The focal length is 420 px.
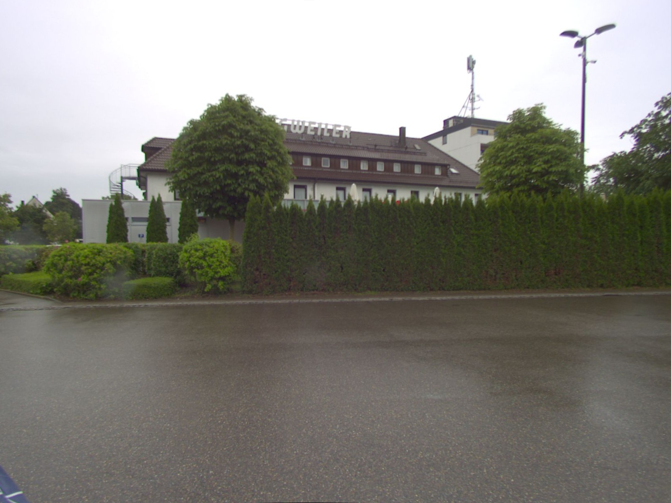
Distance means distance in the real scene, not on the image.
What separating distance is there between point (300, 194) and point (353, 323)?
24068 millimetres

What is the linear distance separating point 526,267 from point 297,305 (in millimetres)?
7298

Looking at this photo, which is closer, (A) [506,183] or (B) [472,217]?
(B) [472,217]

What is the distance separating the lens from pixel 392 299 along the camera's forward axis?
39.5 ft

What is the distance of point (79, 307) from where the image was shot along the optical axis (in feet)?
36.5

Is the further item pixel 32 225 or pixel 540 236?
pixel 32 225

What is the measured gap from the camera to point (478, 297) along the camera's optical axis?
12117mm

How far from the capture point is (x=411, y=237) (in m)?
13.1

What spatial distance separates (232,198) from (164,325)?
20.9 feet

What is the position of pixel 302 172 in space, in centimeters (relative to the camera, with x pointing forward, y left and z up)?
(3540, 282, 653)

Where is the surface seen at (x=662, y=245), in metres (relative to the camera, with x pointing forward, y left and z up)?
(14.04, -10.45, 0.19)

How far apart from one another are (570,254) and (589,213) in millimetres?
1411

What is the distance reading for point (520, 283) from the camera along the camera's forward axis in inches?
532

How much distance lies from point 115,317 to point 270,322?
485cm

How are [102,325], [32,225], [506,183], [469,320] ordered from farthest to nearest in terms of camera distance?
[32,225] > [506,183] > [469,320] > [102,325]

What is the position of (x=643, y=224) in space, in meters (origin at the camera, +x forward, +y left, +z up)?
(13.97, -9.82, 0.83)

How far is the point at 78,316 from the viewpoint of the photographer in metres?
12.0

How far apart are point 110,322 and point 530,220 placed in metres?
13.3

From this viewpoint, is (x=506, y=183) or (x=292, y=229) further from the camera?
(x=506, y=183)

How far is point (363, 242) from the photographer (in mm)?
12940

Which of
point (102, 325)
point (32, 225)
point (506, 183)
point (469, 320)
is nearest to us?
point (102, 325)

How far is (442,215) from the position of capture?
43.7 ft

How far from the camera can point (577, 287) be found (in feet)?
44.7
